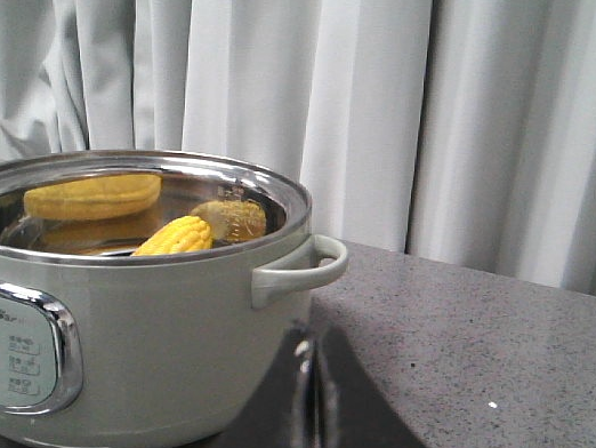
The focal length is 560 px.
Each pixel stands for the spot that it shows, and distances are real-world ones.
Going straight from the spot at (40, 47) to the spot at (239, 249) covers 772 millimeters.
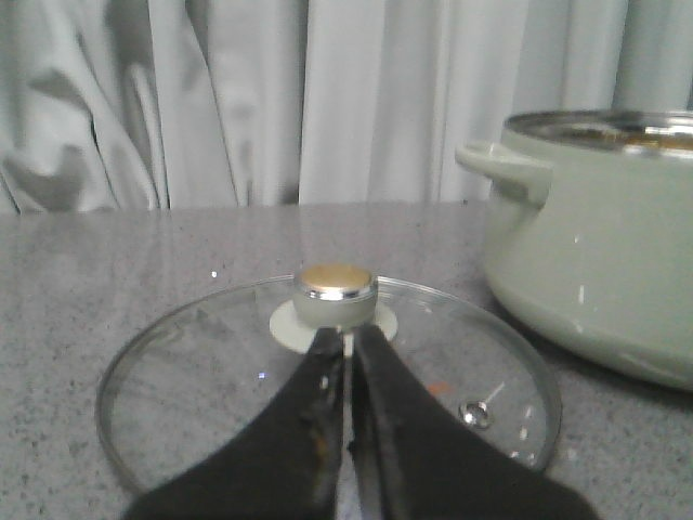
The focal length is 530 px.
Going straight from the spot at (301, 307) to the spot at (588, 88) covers 567 millimeters.
